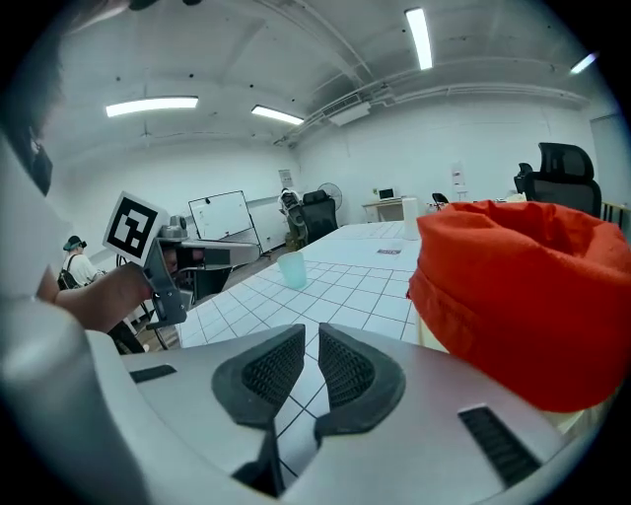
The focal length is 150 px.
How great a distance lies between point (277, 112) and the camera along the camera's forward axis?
2189mm

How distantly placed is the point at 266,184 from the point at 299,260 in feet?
13.42

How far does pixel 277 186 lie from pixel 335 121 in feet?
7.80

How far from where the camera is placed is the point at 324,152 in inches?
157.95

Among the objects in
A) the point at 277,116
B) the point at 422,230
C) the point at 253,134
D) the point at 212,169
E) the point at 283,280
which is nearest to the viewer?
the point at 422,230

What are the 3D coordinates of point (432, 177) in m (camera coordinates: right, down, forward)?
(2.621, -1.601, 2.579)

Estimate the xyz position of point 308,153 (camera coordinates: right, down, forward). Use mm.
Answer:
(-172, -3139, 4368)

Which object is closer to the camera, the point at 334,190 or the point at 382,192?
the point at 382,192

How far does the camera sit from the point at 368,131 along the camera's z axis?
3.07 m

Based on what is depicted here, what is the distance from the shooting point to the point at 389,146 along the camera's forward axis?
2.91m

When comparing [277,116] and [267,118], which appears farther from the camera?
[267,118]

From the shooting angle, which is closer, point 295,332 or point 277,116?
point 295,332

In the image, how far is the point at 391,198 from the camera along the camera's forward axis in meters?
2.62

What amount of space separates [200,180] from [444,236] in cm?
385.6

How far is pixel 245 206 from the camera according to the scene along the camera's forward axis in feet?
10.80

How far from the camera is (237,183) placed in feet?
10.63

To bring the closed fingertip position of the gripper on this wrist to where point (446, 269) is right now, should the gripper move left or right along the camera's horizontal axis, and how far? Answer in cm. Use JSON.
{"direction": "right", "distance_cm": 7.3}

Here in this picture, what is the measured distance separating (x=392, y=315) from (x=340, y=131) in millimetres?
4752

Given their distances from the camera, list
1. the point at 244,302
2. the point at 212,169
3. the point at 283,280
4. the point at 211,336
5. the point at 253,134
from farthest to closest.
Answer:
1. the point at 253,134
2. the point at 212,169
3. the point at 283,280
4. the point at 244,302
5. the point at 211,336

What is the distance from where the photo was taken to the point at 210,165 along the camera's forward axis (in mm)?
2719

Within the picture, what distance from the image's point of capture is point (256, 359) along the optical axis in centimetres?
6.5

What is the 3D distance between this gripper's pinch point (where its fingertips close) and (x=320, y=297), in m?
0.28

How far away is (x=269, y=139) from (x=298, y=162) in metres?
1.28

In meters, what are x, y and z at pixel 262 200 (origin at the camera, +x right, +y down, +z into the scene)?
(-1.361, -1.316, 3.789)

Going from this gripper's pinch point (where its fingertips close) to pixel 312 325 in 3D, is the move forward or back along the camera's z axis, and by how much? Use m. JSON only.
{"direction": "forward", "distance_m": 0.180}

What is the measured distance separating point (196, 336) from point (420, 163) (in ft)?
13.69

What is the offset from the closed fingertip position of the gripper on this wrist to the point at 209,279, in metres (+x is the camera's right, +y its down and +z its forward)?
(-0.147, -0.009, 0.086)
